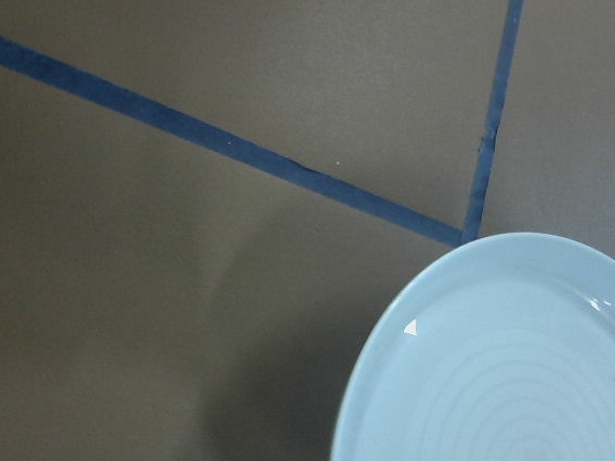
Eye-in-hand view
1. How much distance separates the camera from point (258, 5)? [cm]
22
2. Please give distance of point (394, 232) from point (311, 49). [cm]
9
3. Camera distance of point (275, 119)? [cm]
22
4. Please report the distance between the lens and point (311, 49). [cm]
23
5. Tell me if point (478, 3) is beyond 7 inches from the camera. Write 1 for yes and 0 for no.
1
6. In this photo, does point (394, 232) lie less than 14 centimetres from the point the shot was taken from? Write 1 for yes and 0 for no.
0
